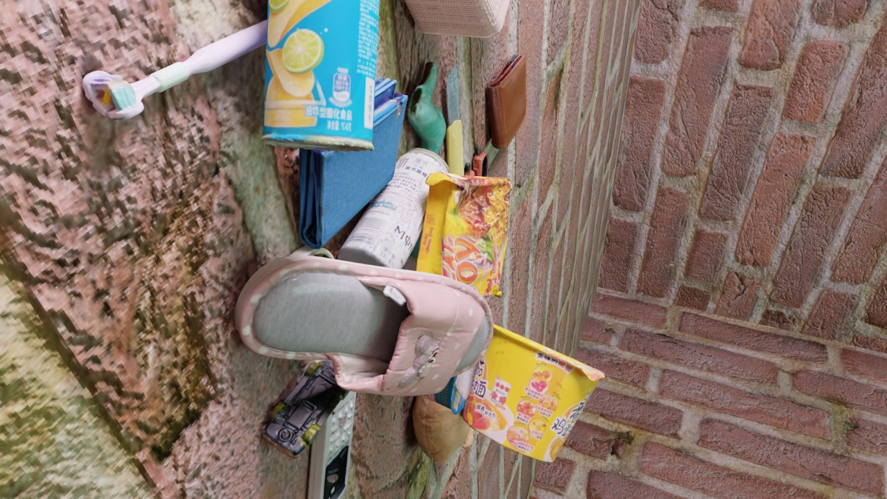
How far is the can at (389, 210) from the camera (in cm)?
61.5
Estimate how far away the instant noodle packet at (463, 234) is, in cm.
62.3
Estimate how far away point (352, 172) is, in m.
0.509
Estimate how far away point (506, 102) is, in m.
0.926
